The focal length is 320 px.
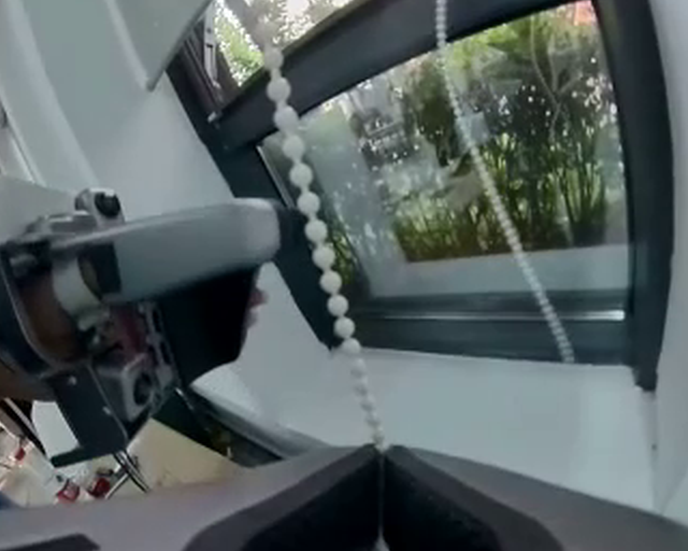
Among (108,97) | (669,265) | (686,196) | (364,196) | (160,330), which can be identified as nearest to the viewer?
(160,330)

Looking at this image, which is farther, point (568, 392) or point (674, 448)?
point (568, 392)

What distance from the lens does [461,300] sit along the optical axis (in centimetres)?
75.9

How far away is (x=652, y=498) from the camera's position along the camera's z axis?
26.0 centimetres

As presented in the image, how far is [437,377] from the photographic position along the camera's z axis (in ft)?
2.10

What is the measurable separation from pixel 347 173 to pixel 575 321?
0.61 metres

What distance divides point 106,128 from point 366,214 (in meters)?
0.61

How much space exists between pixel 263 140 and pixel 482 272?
0.61 metres

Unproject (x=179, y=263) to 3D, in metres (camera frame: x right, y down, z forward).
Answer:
(-0.064, -0.005, 0.122)

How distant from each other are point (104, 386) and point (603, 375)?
0.65 meters

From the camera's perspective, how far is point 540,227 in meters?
0.58

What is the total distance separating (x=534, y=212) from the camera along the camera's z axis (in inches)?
22.45

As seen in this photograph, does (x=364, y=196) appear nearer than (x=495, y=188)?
No

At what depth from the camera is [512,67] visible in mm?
446

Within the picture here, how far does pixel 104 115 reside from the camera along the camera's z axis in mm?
535

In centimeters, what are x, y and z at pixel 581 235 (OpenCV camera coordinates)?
(46.3, -8.3, 53.4)

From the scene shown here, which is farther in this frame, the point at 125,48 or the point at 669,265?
the point at 125,48

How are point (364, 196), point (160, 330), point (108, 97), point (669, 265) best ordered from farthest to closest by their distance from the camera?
1. point (364, 196)
2. point (108, 97)
3. point (669, 265)
4. point (160, 330)

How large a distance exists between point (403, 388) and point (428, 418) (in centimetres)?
10.3

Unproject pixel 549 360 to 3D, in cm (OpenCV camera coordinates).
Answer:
(38.4, 16.1, 52.5)

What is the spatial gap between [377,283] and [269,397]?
43.7 cm

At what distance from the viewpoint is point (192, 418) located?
3.877 feet

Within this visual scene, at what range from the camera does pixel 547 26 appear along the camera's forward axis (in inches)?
14.57
